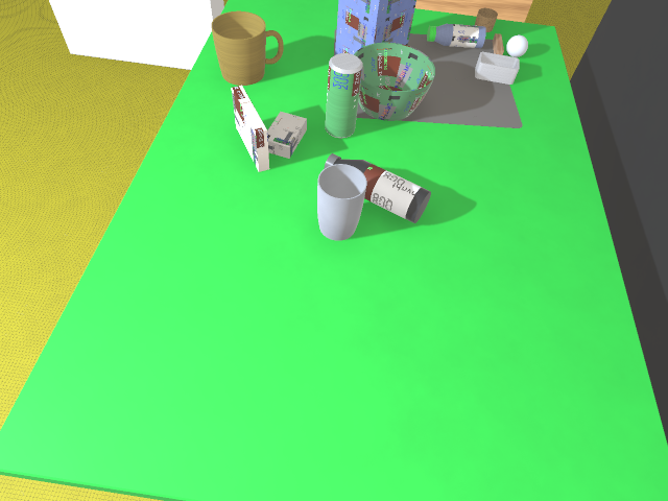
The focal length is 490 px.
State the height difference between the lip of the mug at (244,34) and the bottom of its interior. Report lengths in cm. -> 9
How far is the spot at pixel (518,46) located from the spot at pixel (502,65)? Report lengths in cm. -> 6
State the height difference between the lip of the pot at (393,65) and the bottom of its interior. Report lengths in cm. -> 8
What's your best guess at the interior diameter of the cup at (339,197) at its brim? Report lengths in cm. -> 6
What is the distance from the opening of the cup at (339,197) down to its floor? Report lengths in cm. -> 9
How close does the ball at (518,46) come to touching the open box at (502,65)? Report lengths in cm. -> 5
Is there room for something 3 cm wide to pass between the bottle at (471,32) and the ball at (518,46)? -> Yep.
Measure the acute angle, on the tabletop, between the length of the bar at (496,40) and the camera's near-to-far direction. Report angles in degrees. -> 2
